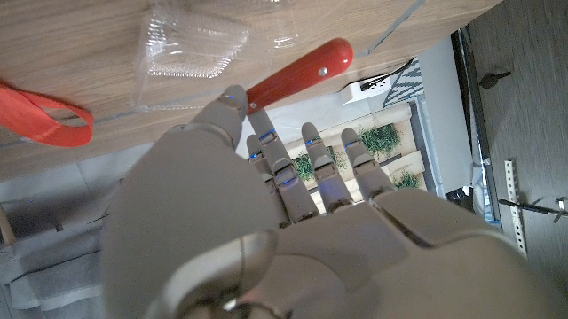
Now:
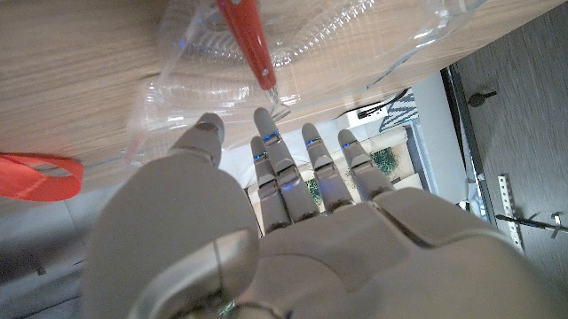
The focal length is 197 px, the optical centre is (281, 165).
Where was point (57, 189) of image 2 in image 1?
[71, 136]
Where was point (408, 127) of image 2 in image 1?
[413, 103]
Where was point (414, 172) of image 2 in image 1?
[416, 149]
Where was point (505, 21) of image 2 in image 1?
out of view
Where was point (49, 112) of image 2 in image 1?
[62, 43]
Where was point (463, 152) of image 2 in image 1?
[471, 136]
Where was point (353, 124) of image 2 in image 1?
[356, 97]
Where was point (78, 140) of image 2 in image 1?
[88, 83]
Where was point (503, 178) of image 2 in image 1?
[510, 163]
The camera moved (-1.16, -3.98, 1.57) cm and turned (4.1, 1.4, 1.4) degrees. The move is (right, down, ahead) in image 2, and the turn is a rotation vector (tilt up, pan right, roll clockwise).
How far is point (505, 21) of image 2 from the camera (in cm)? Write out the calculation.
Same point in image 1: out of view, so can't triangulate
Depth: about 27.5 cm
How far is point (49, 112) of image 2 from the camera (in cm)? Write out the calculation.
Same point in image 1: (62, 43)
Lens distortion: small, but non-square pixels can throw off triangulation
Depth: about 14.8 cm
